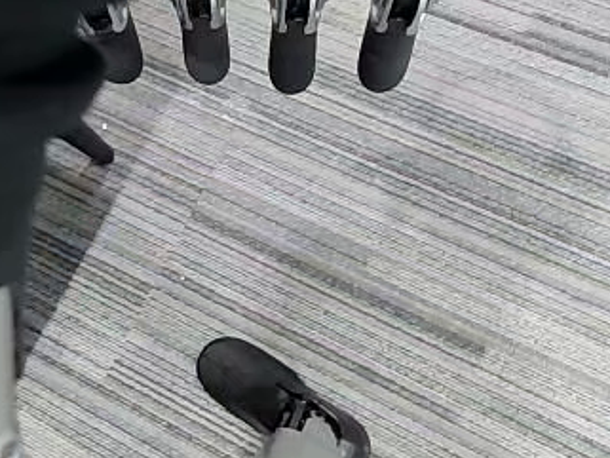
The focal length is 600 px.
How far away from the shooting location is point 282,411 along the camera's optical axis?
1.798 ft

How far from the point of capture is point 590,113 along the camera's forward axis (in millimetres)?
640

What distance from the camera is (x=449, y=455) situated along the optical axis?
0.570 meters

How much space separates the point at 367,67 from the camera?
188 millimetres

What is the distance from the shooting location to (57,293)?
0.621m

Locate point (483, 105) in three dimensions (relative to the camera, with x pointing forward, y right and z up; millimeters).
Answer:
(647, 184, 129)

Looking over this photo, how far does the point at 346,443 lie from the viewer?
538mm

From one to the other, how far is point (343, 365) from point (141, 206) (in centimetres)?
27.0

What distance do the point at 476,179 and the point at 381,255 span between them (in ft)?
0.407

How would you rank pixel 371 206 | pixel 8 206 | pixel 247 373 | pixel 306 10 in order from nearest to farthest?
pixel 8 206
pixel 306 10
pixel 247 373
pixel 371 206

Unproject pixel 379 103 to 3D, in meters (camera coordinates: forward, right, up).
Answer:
(0.653, 0.078, 0.135)

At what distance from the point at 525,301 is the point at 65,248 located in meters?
0.472

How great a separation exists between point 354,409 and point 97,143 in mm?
375

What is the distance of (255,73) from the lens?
0.670 m

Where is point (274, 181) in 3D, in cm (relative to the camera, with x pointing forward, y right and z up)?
(63.8, -3.3, 5.1)

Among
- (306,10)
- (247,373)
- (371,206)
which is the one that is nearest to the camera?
(306,10)

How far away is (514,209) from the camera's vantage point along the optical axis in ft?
2.034

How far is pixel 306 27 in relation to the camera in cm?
18.0

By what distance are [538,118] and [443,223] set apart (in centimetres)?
14.8

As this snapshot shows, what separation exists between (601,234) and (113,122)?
0.521 metres

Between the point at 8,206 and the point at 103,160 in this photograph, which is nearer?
the point at 8,206

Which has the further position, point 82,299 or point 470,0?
point 470,0

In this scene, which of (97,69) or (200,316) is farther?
(200,316)
